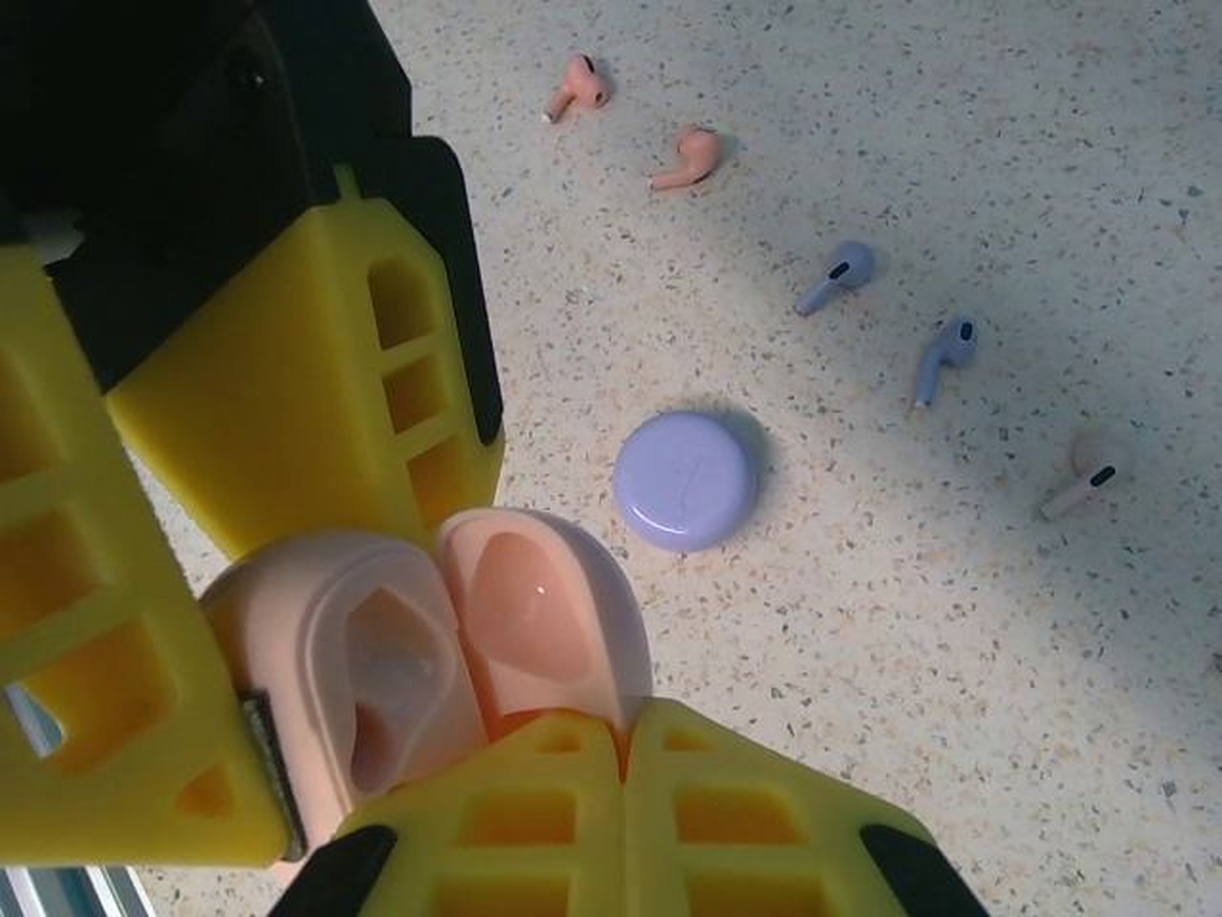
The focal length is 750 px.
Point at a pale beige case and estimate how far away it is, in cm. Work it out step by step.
Pixel: (411, 669)
Endpoints: (270, 708), (455, 624)
Size in pixels = √((455 - 270)² + (708 - 624)²) = 203 px
Actual size ≈ 2.1 cm
Distance = focal length × actual size / size in pixels = 750 × 2.1 / 203 = 7.8 cm
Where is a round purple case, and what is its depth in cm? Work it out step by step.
Pixel: (688, 480)
Endpoints: (634, 431), (734, 531)
Size in pixels = √((734 - 634)² + (531 - 431)²) = 141 px
Actual size ≈ 4.8 cm
Distance = focal length × actual size / size in pixels = 750 × 4.8 / 141 = 25.5 cm
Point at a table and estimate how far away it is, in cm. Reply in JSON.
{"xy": [1070, 765], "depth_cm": 21.6}
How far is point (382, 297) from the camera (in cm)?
9.4
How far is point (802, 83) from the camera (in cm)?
30.2
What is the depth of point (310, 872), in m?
0.057
